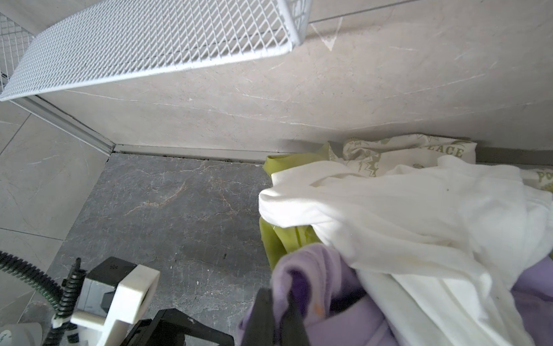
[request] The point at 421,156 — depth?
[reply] about 29.0 centimeters
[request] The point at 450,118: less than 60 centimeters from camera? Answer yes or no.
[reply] yes
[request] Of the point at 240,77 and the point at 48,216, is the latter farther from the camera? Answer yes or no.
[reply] yes
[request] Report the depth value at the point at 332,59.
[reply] about 24.5 centimeters
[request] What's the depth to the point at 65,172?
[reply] about 64.3 centimeters
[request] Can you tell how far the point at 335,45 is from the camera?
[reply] about 23.0 centimeters
